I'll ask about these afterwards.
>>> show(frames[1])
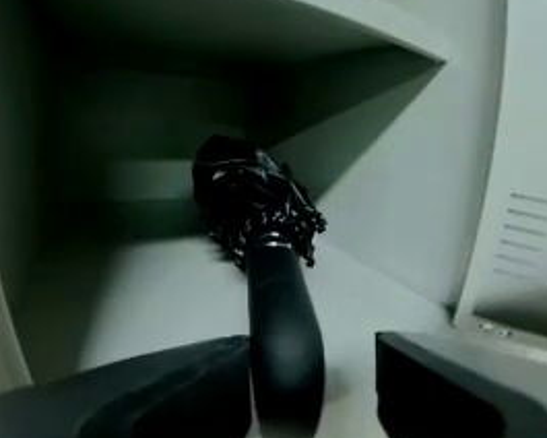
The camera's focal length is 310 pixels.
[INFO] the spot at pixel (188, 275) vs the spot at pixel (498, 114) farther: spot at pixel (188, 275)
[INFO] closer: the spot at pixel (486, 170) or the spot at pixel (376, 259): spot at pixel (486, 170)
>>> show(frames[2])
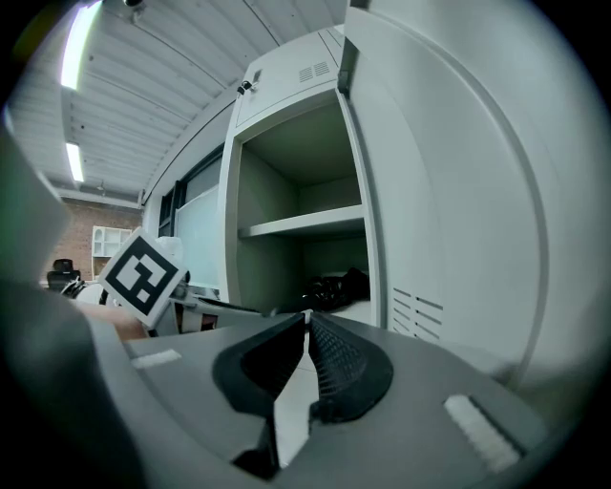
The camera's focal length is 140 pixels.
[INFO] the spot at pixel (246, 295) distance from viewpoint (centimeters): 28.0
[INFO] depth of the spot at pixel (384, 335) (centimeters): 6.8
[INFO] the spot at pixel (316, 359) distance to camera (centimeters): 9.1
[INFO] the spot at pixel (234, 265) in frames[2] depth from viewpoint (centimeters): 25.5
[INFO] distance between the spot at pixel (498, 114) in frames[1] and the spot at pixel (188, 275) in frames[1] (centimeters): 26.2
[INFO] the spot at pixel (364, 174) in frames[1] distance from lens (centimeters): 28.5
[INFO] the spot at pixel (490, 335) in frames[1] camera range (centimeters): 18.4
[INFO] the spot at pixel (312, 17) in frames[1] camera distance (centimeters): 15.1
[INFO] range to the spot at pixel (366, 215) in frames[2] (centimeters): 15.2
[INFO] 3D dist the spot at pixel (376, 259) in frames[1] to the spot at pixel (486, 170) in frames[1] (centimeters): 13.3
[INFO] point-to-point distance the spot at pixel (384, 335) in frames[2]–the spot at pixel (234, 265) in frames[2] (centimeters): 26.0
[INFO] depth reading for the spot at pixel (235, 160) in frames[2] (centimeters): 26.8
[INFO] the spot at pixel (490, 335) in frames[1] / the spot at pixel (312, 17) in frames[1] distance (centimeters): 23.7
